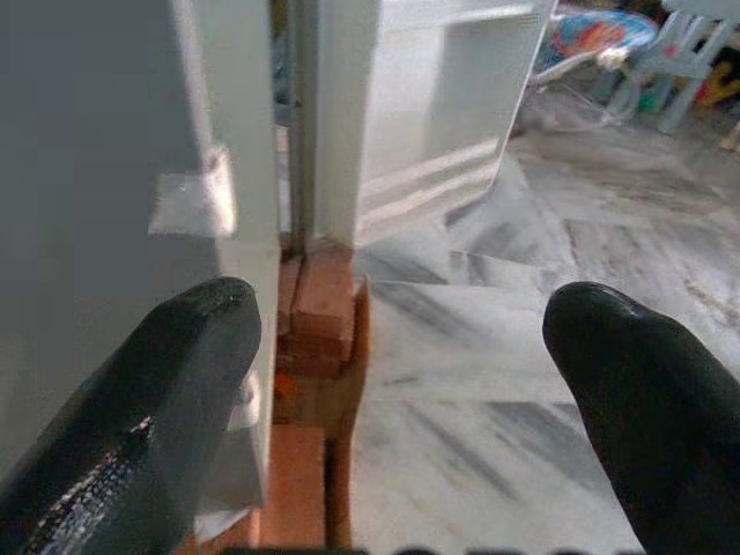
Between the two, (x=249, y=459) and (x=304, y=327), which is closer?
(x=249, y=459)

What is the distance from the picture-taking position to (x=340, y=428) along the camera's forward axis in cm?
80.0

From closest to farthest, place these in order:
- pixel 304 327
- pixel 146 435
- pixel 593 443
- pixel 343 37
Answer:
1. pixel 146 435
2. pixel 593 443
3. pixel 343 37
4. pixel 304 327

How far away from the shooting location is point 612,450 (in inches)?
3.18

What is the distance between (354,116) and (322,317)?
330 millimetres

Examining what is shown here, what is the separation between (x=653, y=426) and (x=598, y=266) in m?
1.35

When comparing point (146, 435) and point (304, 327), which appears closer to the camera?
point (146, 435)

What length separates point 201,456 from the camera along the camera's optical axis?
0.07 meters

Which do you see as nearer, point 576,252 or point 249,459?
point 249,459

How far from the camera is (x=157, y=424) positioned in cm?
6.1

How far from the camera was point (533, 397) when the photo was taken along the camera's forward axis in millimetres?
963

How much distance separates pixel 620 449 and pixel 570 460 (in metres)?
0.92

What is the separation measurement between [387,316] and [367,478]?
1.205 ft

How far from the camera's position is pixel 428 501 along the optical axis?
792 mm

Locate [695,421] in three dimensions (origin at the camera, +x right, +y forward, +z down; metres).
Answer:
(0.043, 0.063, 0.019)

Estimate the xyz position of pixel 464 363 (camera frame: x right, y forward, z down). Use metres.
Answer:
(0.191, 1.001, 0.182)

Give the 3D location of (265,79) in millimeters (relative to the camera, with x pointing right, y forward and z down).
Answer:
(-143, 621, -262)

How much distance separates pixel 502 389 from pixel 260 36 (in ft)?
2.52

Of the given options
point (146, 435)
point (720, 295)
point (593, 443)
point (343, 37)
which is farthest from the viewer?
point (720, 295)

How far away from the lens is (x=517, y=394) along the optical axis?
0.96 meters

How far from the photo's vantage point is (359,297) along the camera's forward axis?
1.00 meters

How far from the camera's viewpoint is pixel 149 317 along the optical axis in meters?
0.07
